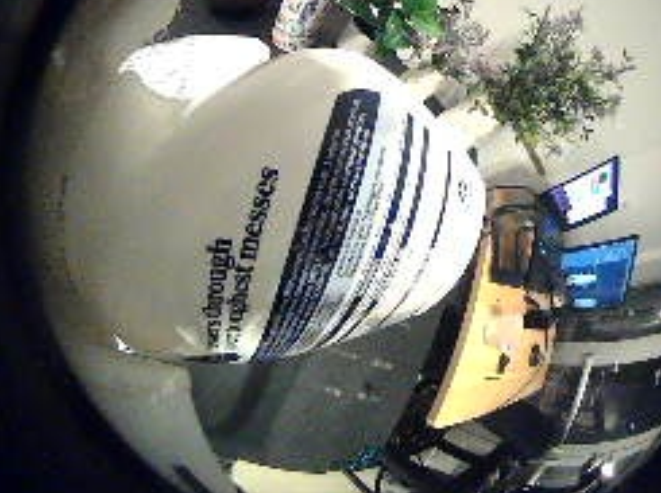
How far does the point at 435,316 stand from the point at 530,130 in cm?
37.4

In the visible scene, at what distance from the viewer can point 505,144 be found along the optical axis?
406mm

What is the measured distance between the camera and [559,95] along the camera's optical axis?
10.1 cm

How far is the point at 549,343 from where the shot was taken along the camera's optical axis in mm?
721

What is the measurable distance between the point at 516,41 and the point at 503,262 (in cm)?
60.2

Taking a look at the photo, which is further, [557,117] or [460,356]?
[460,356]

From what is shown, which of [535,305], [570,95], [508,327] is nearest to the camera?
[570,95]

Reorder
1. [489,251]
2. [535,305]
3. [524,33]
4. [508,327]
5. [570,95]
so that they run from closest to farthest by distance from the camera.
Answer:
[570,95]
[524,33]
[508,327]
[489,251]
[535,305]

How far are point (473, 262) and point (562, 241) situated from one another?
14.71 inches

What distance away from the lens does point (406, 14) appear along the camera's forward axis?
0.475 ft

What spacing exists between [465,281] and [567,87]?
2.292 ft

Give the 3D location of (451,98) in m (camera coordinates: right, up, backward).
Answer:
(0.308, 0.390, -0.372)

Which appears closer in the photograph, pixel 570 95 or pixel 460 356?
pixel 570 95

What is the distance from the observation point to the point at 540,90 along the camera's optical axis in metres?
0.120

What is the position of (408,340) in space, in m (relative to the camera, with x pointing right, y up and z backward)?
(0.125, -0.174, -0.338)

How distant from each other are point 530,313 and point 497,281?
1.205ft

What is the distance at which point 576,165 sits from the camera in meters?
0.278

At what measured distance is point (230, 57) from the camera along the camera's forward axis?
0.694ft

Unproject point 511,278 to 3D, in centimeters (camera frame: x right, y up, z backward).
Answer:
(53.6, -14.2, -47.5)

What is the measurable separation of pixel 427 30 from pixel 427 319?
19.40 inches

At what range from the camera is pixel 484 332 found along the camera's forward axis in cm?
43.3

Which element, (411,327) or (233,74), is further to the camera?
(411,327)

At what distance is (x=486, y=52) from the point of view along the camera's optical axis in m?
0.203
